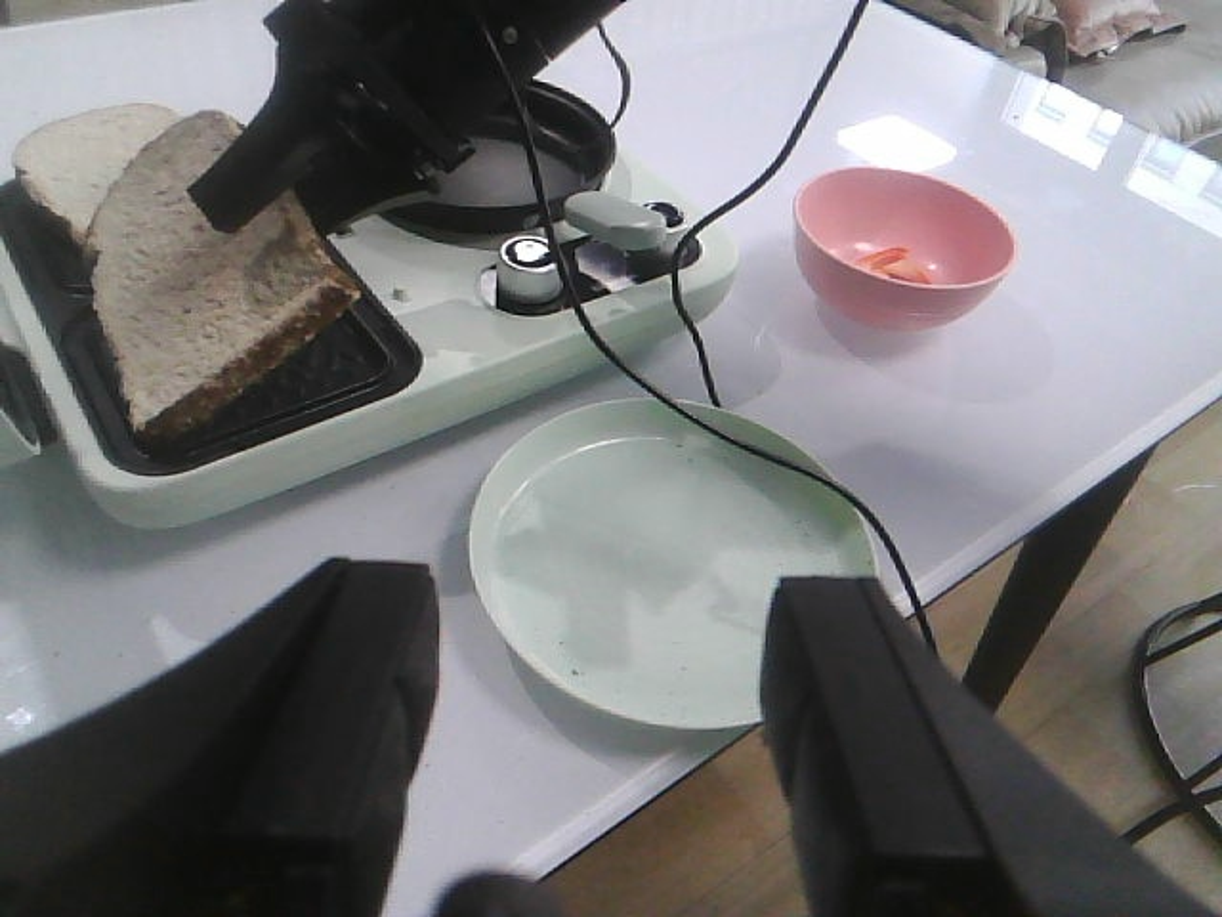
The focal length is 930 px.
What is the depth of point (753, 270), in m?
0.630
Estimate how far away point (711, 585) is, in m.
0.429
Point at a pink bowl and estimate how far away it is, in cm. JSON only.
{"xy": [863, 211], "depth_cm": 63.0}
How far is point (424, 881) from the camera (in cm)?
33.3
